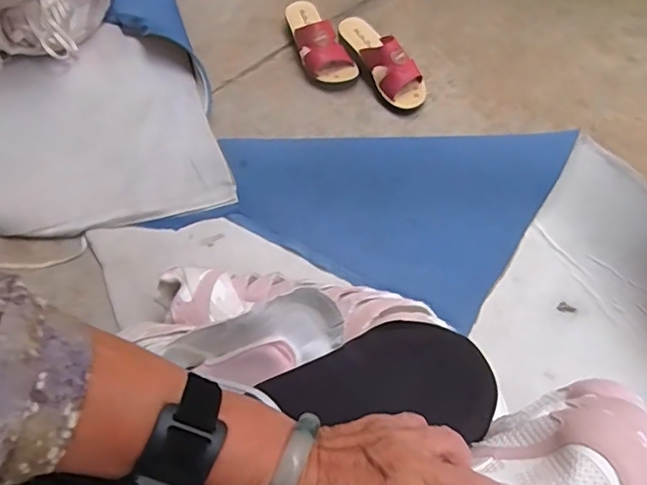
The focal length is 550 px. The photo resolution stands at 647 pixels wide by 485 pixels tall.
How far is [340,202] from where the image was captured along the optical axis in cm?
86.9

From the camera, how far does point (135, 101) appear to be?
38.94 inches

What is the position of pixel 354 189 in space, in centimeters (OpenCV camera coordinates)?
(4.9, -8.4, 86.9)

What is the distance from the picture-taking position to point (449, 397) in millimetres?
412

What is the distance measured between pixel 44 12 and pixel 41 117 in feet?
0.60

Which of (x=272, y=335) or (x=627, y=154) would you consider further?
(x=627, y=154)

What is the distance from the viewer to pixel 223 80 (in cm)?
104.2

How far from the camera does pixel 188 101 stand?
0.95 m

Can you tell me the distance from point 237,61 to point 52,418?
2.954ft

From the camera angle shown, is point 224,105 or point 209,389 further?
point 224,105

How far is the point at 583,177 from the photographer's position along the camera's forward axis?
32.63 inches

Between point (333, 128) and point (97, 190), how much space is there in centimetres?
41.3

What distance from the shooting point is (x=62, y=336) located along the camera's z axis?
0.929ft

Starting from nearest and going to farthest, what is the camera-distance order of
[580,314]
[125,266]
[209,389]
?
[209,389]
[580,314]
[125,266]

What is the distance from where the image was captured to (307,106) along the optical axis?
3.297ft

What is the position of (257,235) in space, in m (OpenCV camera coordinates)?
(-0.104, -0.012, 0.888)

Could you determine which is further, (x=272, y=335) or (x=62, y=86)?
(x=62, y=86)

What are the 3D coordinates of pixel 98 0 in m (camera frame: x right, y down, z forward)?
(-0.407, -0.441, 1.029)

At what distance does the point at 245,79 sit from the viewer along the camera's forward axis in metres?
1.05

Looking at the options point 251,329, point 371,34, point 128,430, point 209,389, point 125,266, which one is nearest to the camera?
point 128,430

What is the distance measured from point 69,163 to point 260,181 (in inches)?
13.72

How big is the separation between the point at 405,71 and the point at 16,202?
2.272 ft

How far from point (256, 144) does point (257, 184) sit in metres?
0.07
